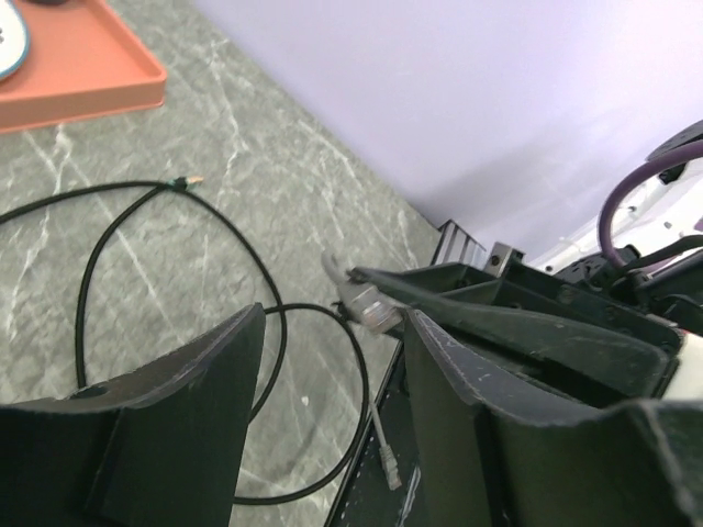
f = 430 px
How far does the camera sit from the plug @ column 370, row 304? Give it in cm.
roughly 17.2 centimeters
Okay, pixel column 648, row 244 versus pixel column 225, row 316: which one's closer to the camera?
pixel column 648, row 244
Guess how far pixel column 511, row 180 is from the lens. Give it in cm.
roughly 71.8 centimeters
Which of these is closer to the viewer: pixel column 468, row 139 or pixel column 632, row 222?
pixel column 632, row 222
